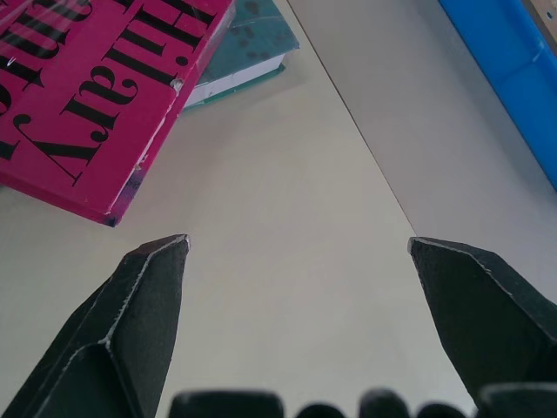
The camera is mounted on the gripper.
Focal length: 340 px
[request] Would you say pixel <70, 324> or pixel <325, 237> is farther from the camera?
[reply] pixel <325, 237>
[request] Would you say pixel <120, 157> or pixel <336, 158> is farther from the camera?
[reply] pixel <336, 158>
[request] Would you say pixel <256, 144> or pixel <239, 333> is farther from the camera?
[reply] pixel <256, 144>
[request] Give the 3D distance separating pixel <219, 69> and pixel <120, 157>.
[reply] around 0.088 m
[request] how far away is pixel <219, 69> from the camera in this shot
[reply] around 0.207 m
[request] Tell me the distance between pixel <256, 144> and pixel <239, 333>.
[reply] around 0.125 m
[request] how far pixel <70, 324> from pixel <325, 237>
[reply] around 0.193 m
